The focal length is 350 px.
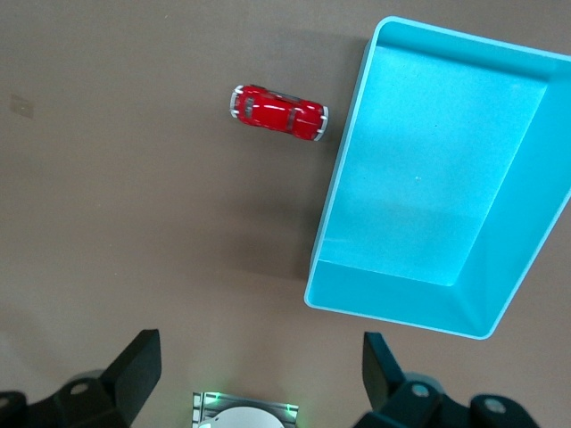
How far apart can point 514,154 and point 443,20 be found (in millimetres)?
190

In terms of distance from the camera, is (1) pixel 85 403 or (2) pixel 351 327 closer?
(1) pixel 85 403

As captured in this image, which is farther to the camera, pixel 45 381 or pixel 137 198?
pixel 45 381

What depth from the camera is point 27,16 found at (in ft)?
1.330

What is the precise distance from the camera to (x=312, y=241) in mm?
504

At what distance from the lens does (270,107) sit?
39.9 centimetres

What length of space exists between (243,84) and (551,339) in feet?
2.027

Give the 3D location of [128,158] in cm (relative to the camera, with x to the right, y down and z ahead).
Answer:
(-21.7, -7.8, 46.8)

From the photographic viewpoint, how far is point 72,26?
1.335 ft

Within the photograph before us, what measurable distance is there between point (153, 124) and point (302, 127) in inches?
7.79

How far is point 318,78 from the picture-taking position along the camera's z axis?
0.419 metres

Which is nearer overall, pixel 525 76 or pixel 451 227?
pixel 525 76

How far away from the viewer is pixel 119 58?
0.418 meters

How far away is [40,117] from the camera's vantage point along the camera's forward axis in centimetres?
45.1

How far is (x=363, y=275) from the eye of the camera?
507mm

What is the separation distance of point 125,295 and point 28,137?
269mm

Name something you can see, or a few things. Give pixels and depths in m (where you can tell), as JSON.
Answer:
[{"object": "box", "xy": [332, 206]}, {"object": "toy", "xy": [279, 114], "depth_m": 0.401}]

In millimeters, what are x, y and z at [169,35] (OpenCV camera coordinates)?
(-140, -214, 406)
